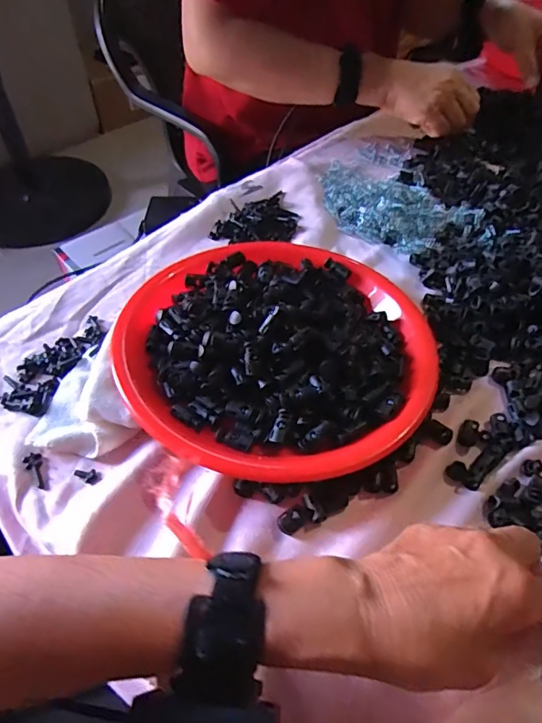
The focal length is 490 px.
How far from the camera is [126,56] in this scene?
773mm

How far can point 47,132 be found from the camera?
1.291m

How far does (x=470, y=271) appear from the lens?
1.517 ft

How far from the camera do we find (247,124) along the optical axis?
73.6cm

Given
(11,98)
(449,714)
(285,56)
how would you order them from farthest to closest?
1. (11,98)
2. (285,56)
3. (449,714)

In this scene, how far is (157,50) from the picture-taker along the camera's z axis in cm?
83.3

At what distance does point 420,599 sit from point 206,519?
150 mm

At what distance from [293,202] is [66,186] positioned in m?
1.028

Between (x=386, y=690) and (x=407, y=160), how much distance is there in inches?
22.26

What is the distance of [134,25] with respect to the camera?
78.3 cm

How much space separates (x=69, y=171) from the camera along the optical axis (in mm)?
1324

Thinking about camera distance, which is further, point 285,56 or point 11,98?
point 11,98

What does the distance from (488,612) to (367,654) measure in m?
0.062

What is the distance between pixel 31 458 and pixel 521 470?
1.193ft

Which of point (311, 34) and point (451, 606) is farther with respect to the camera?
point (311, 34)

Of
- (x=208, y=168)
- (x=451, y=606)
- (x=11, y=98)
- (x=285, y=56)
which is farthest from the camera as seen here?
(x=11, y=98)

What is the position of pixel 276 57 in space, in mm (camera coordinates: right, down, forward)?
(6, -354, 568)

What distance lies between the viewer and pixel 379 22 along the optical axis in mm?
761

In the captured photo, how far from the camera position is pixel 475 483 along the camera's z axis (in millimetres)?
351

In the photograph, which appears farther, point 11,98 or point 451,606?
point 11,98

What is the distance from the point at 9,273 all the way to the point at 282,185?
1.091 m

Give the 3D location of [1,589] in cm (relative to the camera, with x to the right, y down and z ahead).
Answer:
(-12.5, 10.6, 22.6)

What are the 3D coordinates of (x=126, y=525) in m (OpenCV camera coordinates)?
(-0.098, 0.112, 0.332)
